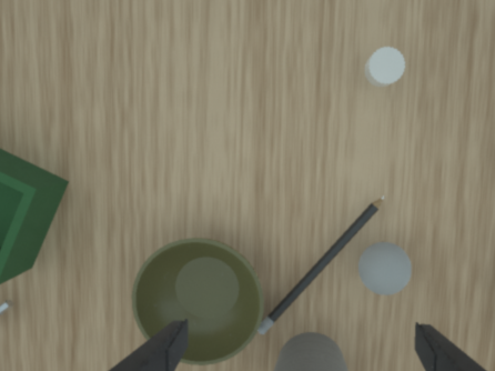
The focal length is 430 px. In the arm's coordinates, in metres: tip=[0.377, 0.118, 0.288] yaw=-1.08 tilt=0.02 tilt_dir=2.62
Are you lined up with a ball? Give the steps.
Ball: pixel (384, 268)
Spot straight below the gripper: (307, 218)
Error right in the image: about 0.057 m
Error up in the image: about -0.027 m
Image right, in the arm's axes = (cos(yaw), sin(yaw)) = (cos(-1.08), sin(-1.08)) = (0.471, -0.882)
Image up, in the arm's axes = (-sin(yaw), cos(yaw)) = (0.882, 0.471)
Move = error right * image right + error up * image up = 0.057 * (0.471, -0.882) + (-0.027) * (0.882, 0.471) = (0.003, -0.063) m
Goal = tip + move = (0.377, 0.118) + (0.003, -0.063) = (0.380, 0.055) m
Distance to move = sqrt(0.003^2 + (-0.063)^2) = 0.063 m
Lined up (within 0.02 m)? 0.063 >= 0.02, so no
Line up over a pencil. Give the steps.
Pencil: pixel (320, 266)
Spot straight below the gripper: (307, 218)
Error right in the image: about 0.011 m
Error up in the image: about -0.037 m
Image right, in the arm's axes = (cos(yaw), sin(yaw)) = (cos(-1.08), sin(-1.08)) = (0.471, -0.882)
Image up, in the arm's axes = (-sin(yaw), cos(yaw)) = (0.882, 0.471)
Move = error right * image right + error up * image up = 0.011 * (0.471, -0.882) + (-0.037) * (0.882, 0.471) = (-0.027, -0.027) m
Goal = tip + move = (0.377, 0.118) + (-0.027, -0.027) = (0.350, 0.091) m
Distance to move = sqrt((-0.027)^2 + (-0.027)^2) = 0.038 m
Lined up before moving (within 0.02 m)? 0.038 >= 0.02, so no
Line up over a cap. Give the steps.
Cap: pixel (384, 67)
Spot straight below the gripper: (307, 218)
Error right in the image: about 0.053 m
Error up in the image: about 0.116 m
Image right, in the arm's axes = (cos(yaw), sin(yaw)) = (cos(-1.08), sin(-1.08)) = (0.471, -0.882)
Image up, in the arm's axes = (-sin(yaw), cos(yaw)) = (0.882, 0.471)
Move = error right * image right + error up * image up = 0.053 * (0.471, -0.882) + 0.116 * (0.882, 0.471) = (0.127, 0.008) m
Goal = tip + move = (0.377, 0.118) + (0.127, 0.008) = (0.504, 0.126) m
Distance to move = sqrt(0.127^2 + 0.008^2) = 0.127 m
Lined up before moving (within 0.02 m)? 0.127 >= 0.02, so no
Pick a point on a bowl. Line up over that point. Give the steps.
Bowl: pixel (200, 298)
Spot straight below the gripper: (307, 218)
Error right in the image: about -0.085 m
Error up in the image: about -0.067 m
Image right, in the arm's axes = (cos(yaw), sin(yaw)) = (cos(-1.08), sin(-1.08)) = (0.471, -0.882)
Image up, in the arm's axes = (-sin(yaw), cos(yaw)) = (0.882, 0.471)
Move = error right * image right + error up * image up = -0.085 * (0.471, -0.882) + (-0.067) * (0.882, 0.471) = (-0.099, 0.043) m
Goal = tip + move = (0.377, 0.118) + (-0.099, 0.043) = (0.278, 0.161) m
Distance to move = sqrt((-0.099)^2 + 0.043^2) = 0.108 m
Lined up before moving (within 0.02 m)? 0.108 >= 0.02, so no
